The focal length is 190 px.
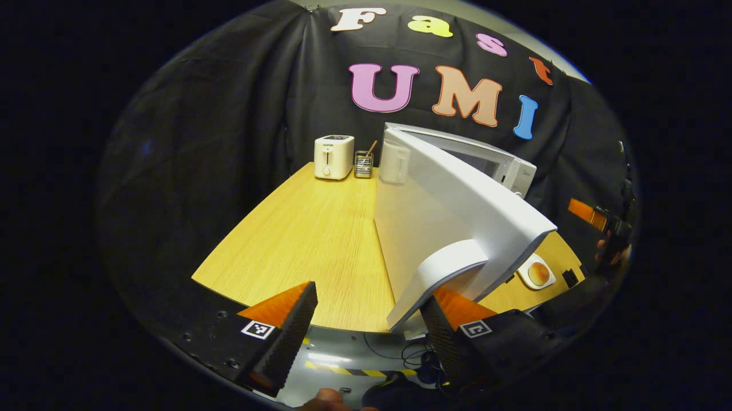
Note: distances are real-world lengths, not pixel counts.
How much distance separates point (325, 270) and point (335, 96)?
0.77 m

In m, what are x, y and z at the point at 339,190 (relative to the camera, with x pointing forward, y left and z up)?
(0.554, 0.080, 0.067)

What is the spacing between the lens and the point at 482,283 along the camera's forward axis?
91 mm

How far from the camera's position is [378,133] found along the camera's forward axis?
732mm

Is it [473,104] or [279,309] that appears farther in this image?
[473,104]

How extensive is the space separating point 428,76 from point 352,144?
19.20 inches

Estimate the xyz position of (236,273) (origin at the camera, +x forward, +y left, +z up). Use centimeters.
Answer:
(24.4, 22.6, -12.8)

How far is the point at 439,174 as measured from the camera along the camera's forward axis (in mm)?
147

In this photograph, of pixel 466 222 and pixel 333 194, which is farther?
pixel 333 194

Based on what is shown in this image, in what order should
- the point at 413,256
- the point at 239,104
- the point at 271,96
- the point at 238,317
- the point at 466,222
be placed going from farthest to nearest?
the point at 271,96
the point at 239,104
the point at 413,256
the point at 466,222
the point at 238,317

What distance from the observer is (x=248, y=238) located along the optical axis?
327 millimetres

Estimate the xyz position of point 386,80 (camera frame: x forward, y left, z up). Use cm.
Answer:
(58.8, -8.9, 62.1)

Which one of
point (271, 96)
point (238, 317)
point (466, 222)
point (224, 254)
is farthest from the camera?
point (271, 96)

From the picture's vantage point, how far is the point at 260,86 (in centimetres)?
47.1

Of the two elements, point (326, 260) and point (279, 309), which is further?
point (326, 260)

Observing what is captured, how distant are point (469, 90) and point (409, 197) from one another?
30.38 inches

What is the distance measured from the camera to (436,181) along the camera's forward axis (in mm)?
153

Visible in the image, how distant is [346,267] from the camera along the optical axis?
0.982ft

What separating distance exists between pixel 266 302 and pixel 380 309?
18.3cm

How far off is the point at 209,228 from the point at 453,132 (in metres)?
1.04

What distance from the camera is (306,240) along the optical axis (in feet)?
1.15

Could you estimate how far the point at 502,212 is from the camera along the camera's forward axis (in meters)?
0.08

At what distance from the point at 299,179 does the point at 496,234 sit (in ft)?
2.04
